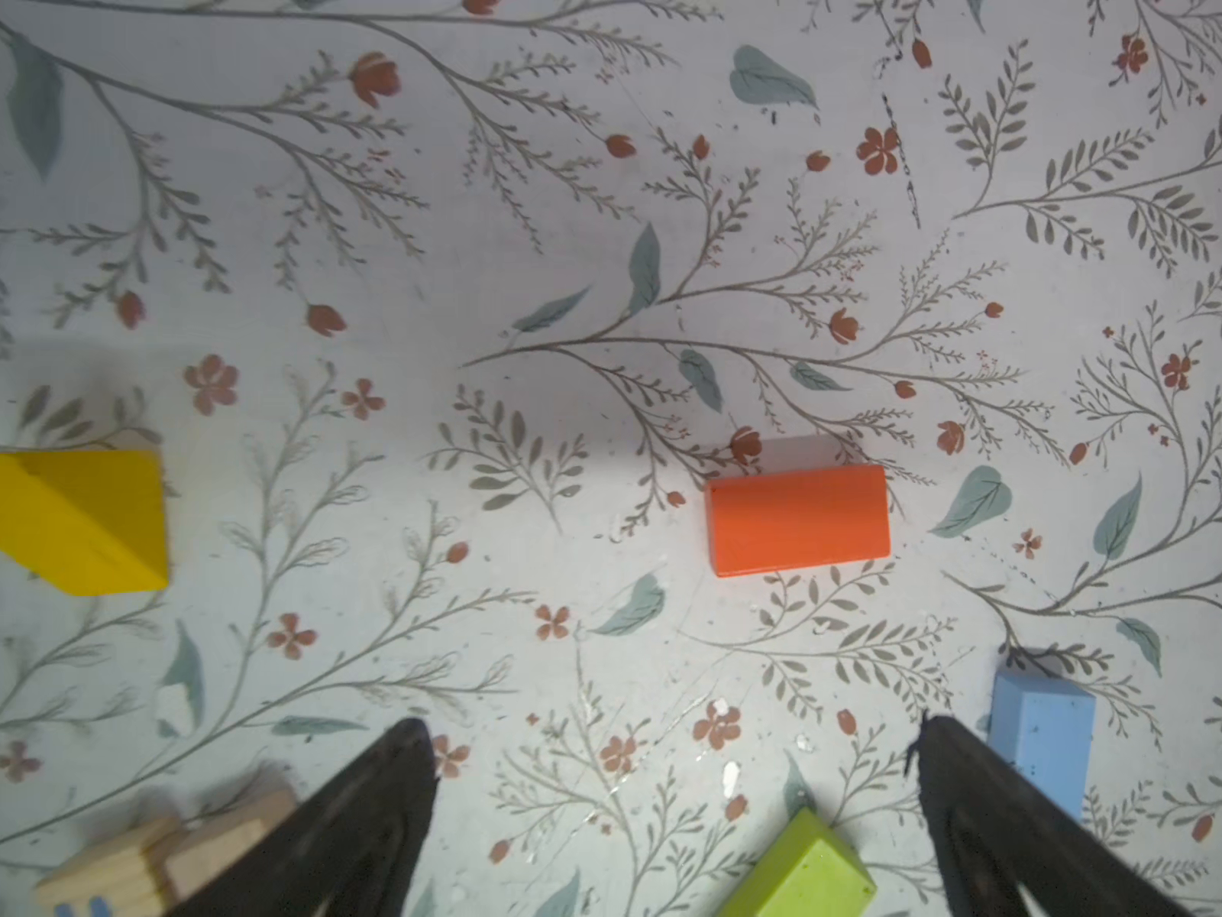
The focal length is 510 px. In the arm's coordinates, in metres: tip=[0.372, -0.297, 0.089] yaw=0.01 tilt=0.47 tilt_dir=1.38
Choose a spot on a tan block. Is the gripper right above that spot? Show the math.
Tan block: at (228, 835)
Going straight down, the gripper lands at: (653, 606)
Error right in the image ≈ -0.129 m
Error up in the image ≈ -0.057 m
Image right, in the arm's axes = (cos(yaw), sin(yaw)) = (cos(0.01), sin(0.01)) = (1.000, 0.010)
Image up, in the arm's axes = (-sin(yaw), cos(yaw)) = (-0.010, 1.000)
Move = error right × image right + error up × image up = -0.129 × (1.000, 0.010) + (-0.057) × (-0.010, 1.000) = (-0.128, -0.058) m
New position = tip + move = (0.372, -0.297) + (-0.128, -0.058) = (0.244, -0.355) m
Distance to move = √((-0.128)² + (-0.058)²) = 0.141 m
Lined up (within 0.02 m)? 0.141 ≥ 0.02, so no
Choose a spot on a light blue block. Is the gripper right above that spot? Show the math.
Light blue block: at (1042, 711)
Going straight down, the gripper lands at: (653, 606)
Error right in the image ≈ 0.138 m
Error up in the image ≈ -0.036 m
Image right, in the arm's axes = (cos(yaw), sin(yaw)) = (cos(0.01), sin(0.01)) = (1.000, 0.010)
Image up, in the arm's axes = (-sin(yaw), cos(yaw)) = (-0.010, 1.000)
Move = error right × image right + error up × image up = 0.138 × (1.000, 0.010) + (-0.036) × (-0.010, 1.000) = (0.138, -0.035) m
New position = tip + move = (0.372, -0.297) + (0.138, -0.035) = (0.510, -0.332) m
Distance to move = √(0.138² + (-0.035)²) = 0.142 m
Lined up (within 0.02 m)? 0.142 ≥ 0.02, so no
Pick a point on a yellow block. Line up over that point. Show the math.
Yellow block: at (80, 504)
Going straight down, the gripper lands at: (653, 606)
Error right in the image ≈ -0.155 m
Error up in the image ≈ 0.039 m
Image right, in the arm's axes = (cos(yaw), sin(yaw)) = (cos(0.01), sin(0.01)) = (1.000, 0.010)
Image up, in the arm's axes = (-sin(yaw), cos(yaw)) = (-0.010, 1.000)
Move = error right × image right + error up × image up = -0.155 × (1.000, 0.010) + 0.039 × (-0.010, 1.000) = (-0.155, 0.037) m
New position = tip + move = (0.372, -0.297) + (-0.155, 0.037) = (0.217, -0.260) m
Distance to move = √((-0.155)² + 0.037²) = 0.159 m
Already lined up (within 0.02 m)? 0.159 ≥ 0.02, so no
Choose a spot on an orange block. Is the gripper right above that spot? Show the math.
Orange block: at (793, 520)
Going straight down, the gripper lands at: (653, 606)
Error right in the image ≈ 0.045 m
Error up in the image ≈ 0.030 m
Image right, in the arm's axes = (cos(yaw), sin(yaw)) = (cos(0.01), sin(0.01)) = (1.000, 0.010)
Image up, in the arm's axes = (-sin(yaw), cos(yaw)) = (-0.010, 1.000)
Move = error right × image right + error up × image up = 0.045 × (1.000, 0.010) + 0.030 × (-0.010, 1.000) = (0.045, 0.030) m
New position = tip + move = (0.372, -0.297) + (0.045, 0.030) = (0.417, -0.267) m
Distance to move = √(0.045² + 0.030²) = 0.054 m
Lined up (within 0.02 m)? 0.054 ≥ 0.02, so no
